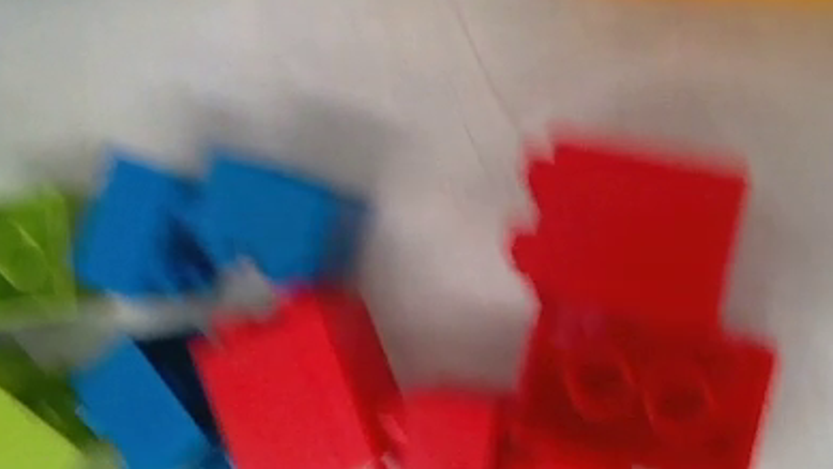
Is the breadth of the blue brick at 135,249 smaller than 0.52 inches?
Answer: no
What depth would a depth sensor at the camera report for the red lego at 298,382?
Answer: 7.0 inches
